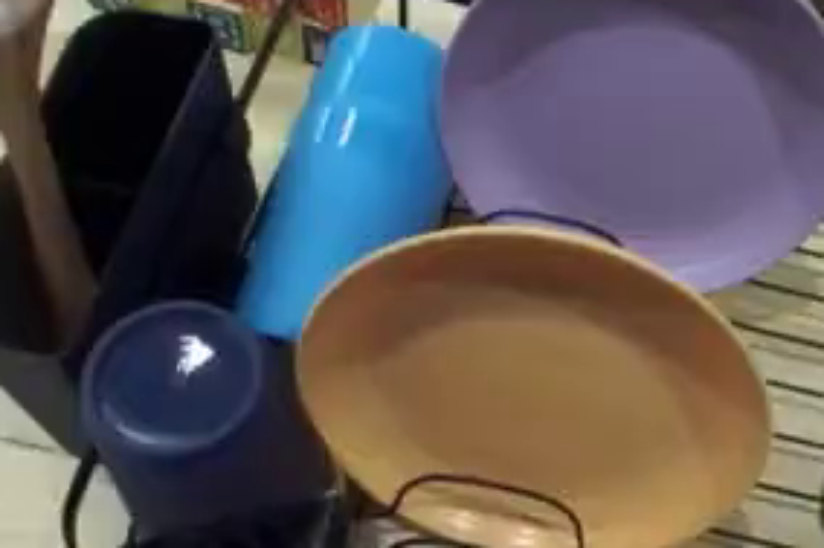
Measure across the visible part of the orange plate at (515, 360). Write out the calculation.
True size ≈ 17.1 cm
Edges: (307, 323), (768, 444)
Size in pixels = √((768 − 307)² + (444 − 323)²) = 477 px
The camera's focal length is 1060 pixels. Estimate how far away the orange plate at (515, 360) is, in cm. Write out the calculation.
Distance = focal length × true size ÷ size in pixels = 1060 × 17.1 ÷ 477 = 38.0 cm
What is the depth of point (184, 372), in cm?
30.5
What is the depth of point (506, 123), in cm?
47.0
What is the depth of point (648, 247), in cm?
50.2
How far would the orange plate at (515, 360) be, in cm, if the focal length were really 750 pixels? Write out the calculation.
Distance = focal length × true size ÷ size in pixels = 750 × 17.1 ÷ 477 = 26.9 cm
